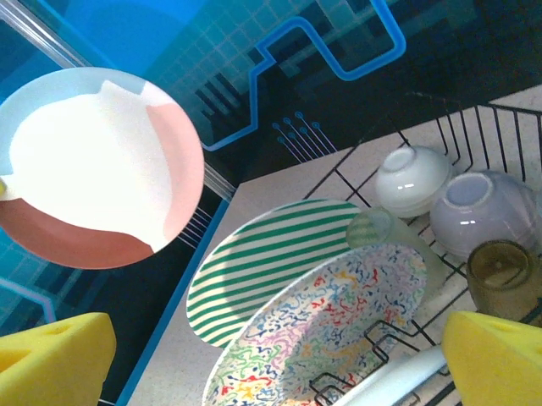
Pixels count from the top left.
<question>Would the plate at pixel (x=102, y=154) get closer to the centre if the camera's view shifted right?</question>
<answer>no</answer>
<question>If one arm comes in from the left edge of the photo and another from the right, which arm is nearer to the bowl at pixel (x=412, y=173), left or right?</question>
<answer>right</answer>
